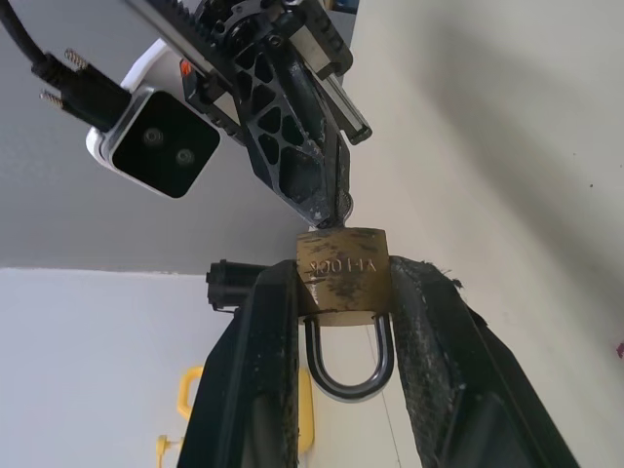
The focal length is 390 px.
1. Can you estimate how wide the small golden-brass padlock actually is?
21 millimeters
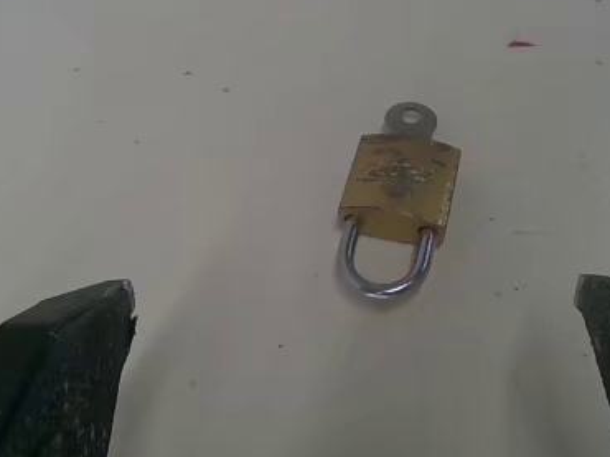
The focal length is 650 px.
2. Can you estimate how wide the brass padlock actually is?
23 millimeters
